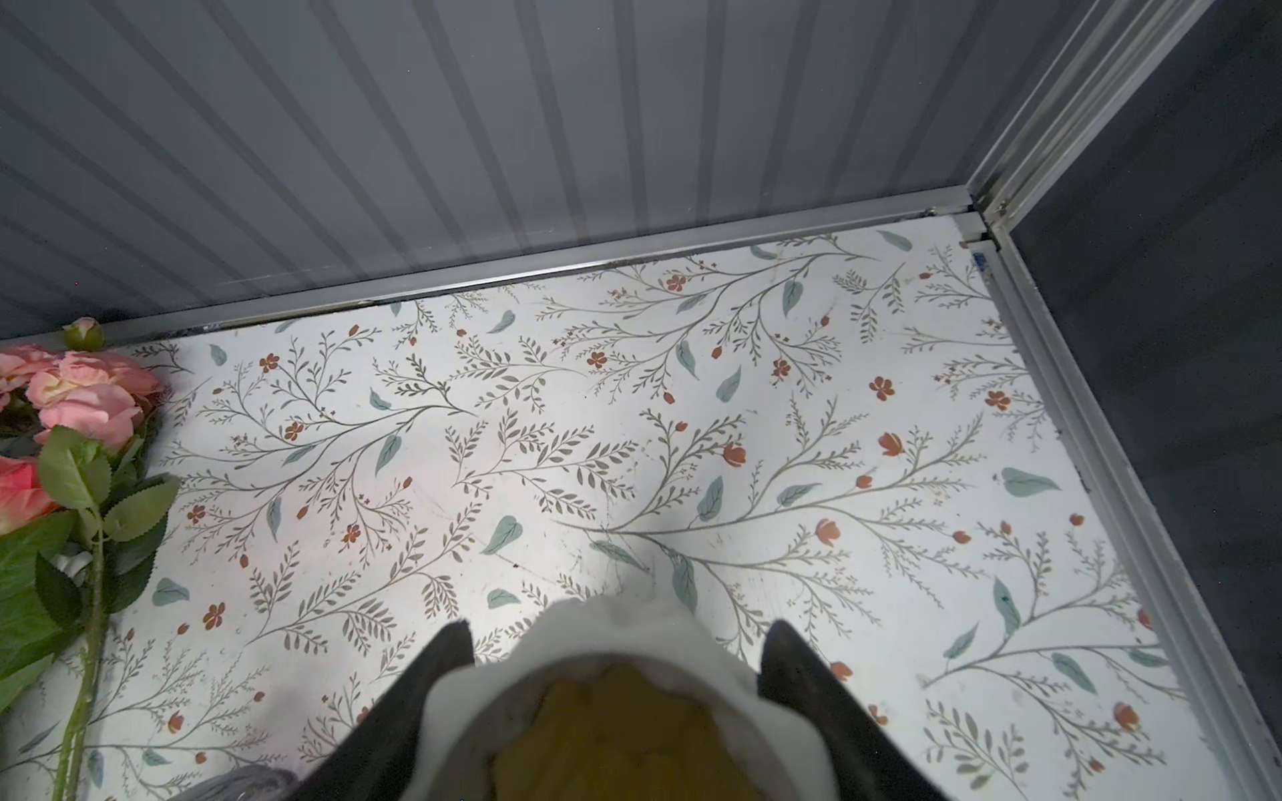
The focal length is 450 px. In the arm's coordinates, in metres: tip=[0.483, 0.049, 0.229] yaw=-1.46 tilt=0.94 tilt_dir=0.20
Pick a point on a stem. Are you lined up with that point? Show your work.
Stem: pixel (95, 632)
Spot straight below the gripper: (656, 636)
Offset right in the picture ~ -0.392 m
Offset up in the picture ~ 0.004 m
Picture right, in the arm's axes = (cos(yaw), sin(yaw)) = (cos(-1.46), sin(-1.46)) = (0.111, -0.994)
Picture up, in the arm's axes = (-sin(yaw), cos(yaw)) = (0.994, 0.111)
Move = offset right * picture right + offset up * picture up = -0.392 * (0.111, -0.994) + 0.004 * (0.994, 0.111) = (-0.040, 0.390) m
Goal = tip + move = (0.483, 0.049) + (-0.040, 0.390) = (0.443, 0.439) m
Distance to move = sqrt((-0.040)**2 + 0.390**2) = 0.392 m
Lined up (within 0.02 m)? 0.392 >= 0.02, so no
